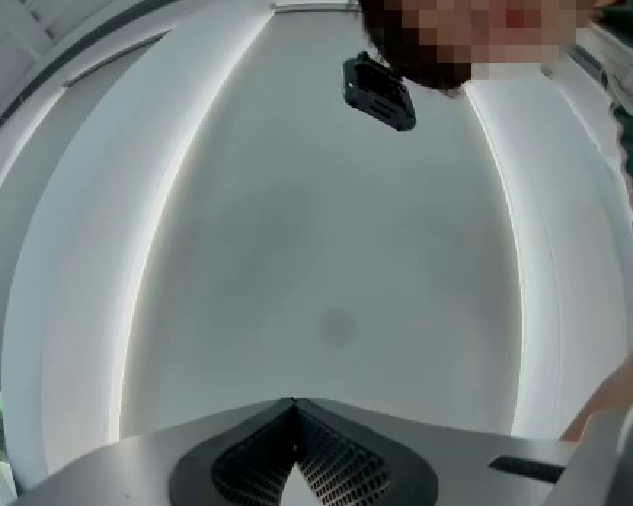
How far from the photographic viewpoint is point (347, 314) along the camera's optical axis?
1.096ft

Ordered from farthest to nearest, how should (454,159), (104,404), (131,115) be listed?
(454,159) > (131,115) > (104,404)

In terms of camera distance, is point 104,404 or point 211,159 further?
point 211,159

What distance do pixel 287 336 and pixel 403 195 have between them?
1.084 ft

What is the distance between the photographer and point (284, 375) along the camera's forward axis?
11.87 inches

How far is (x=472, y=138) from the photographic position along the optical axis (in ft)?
1.571

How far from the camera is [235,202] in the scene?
418 millimetres

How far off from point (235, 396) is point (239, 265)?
0.736 ft

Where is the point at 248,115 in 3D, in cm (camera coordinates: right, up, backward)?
(-16.3, 35.5, -51.6)

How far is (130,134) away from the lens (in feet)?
1.087

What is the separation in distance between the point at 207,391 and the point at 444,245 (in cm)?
48.5

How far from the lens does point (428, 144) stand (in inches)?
18.27

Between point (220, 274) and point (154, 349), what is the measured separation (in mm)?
194

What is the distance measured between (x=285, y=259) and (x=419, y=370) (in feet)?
0.928

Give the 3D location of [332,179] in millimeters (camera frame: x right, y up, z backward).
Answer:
(32, 142, -428)

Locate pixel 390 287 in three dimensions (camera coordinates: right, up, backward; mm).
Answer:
(121, -53, -348)

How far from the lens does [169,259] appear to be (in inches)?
14.90

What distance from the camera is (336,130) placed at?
48.1 centimetres

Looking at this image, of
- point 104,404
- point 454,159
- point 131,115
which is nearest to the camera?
point 104,404

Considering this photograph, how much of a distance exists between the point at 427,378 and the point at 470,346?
0.311 ft

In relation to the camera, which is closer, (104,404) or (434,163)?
(104,404)

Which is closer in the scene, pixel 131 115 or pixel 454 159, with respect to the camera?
pixel 131 115

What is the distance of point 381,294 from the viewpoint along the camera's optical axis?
0.344 meters
